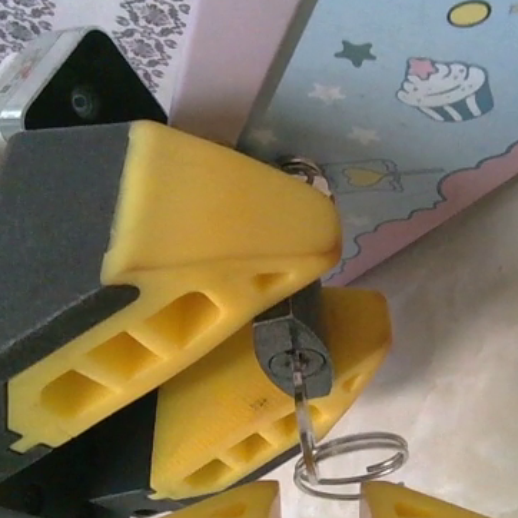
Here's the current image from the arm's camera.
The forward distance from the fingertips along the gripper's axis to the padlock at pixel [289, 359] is 2.3 cm.
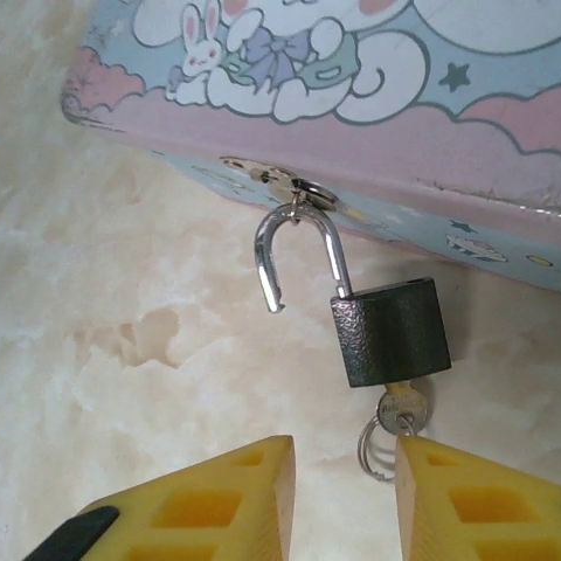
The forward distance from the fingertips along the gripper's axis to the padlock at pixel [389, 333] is 4.5 cm.
